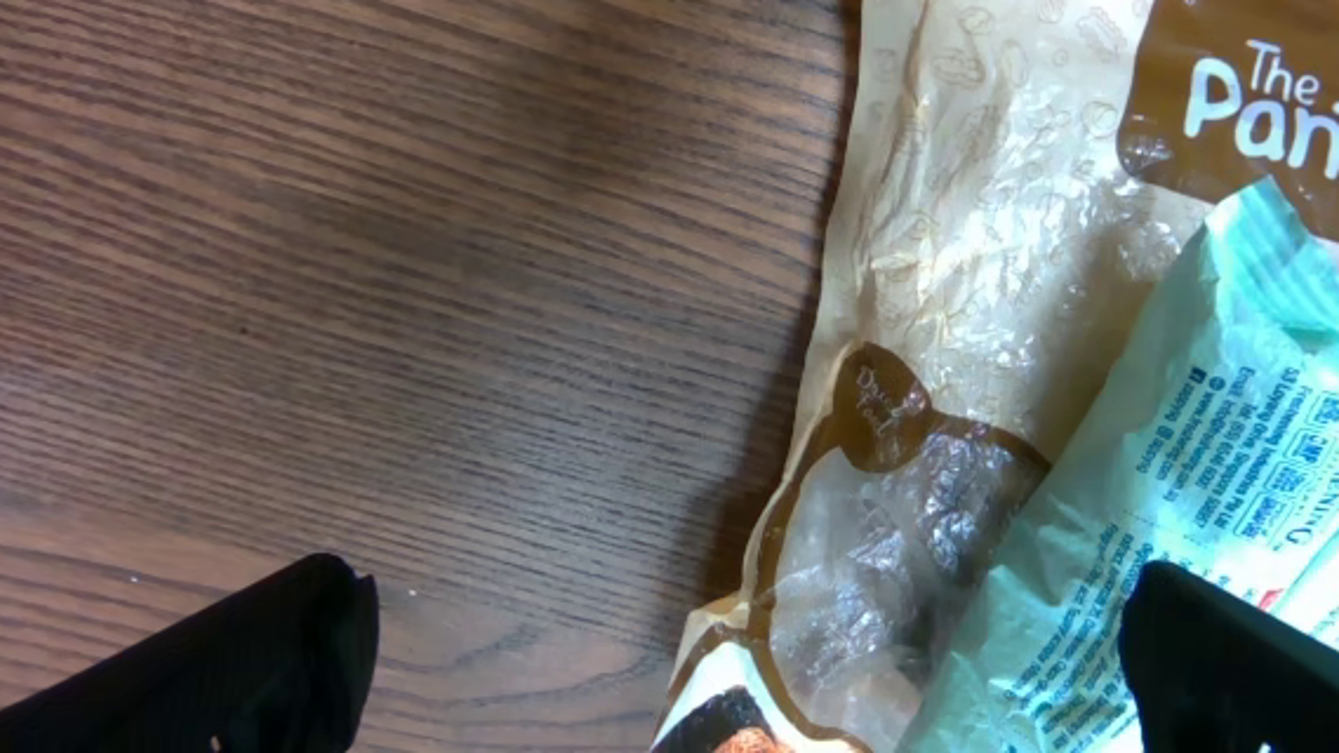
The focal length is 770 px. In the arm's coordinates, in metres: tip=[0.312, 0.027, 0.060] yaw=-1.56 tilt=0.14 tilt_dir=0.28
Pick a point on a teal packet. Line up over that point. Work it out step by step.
Teal packet: at (1260, 467)
Where the gripper would land: (736, 385)
Gap right in the picture: about 0.068 m
Gap up in the picture: about 0.016 m (measured in the arm's xy plane; from this camera angle, the point appears below the landing spot)
Picture right, in the arm's axes = (cos(yaw), sin(yaw)) = (cos(-1.56), sin(-1.56)) = (0.011, -1.000)
Picture up, in the arm's axes = (-sin(yaw), cos(yaw)) = (1.000, 0.011)
Move = gap right * picture right + gap up * picture up = 0.068 * (0.011, -1.000) + 0.016 * (1.000, 0.011) = (0.017, -0.068) m
New position = tip + move = (0.312, 0.027) + (0.017, -0.068) = (0.329, -0.041) m
Distance to move = sqrt(0.017^2 + (-0.068)^2) = 0.070 m
Lined up before the move (within 0.02 m)? 0.070 >= 0.02, so no
